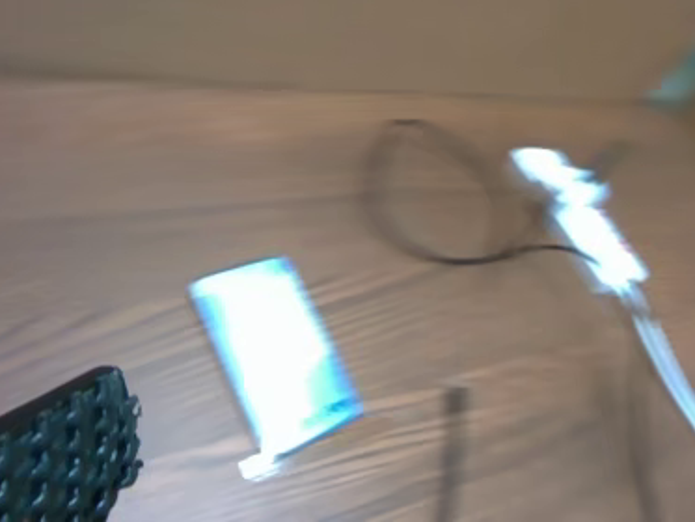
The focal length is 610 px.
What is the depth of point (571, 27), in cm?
82.2
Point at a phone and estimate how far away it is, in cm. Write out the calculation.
Pixel: (293, 384)
Endpoints: (250, 263), (304, 445)
Size in the image = √((304 − 250)² + (445 − 263)²) = 190 px
Real size ≈ 15.9 cm
Depth = focal length × real size / size in the image = 610 × 15.9 / 190 = 51.0 cm
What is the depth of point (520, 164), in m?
0.804
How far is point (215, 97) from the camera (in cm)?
64.7
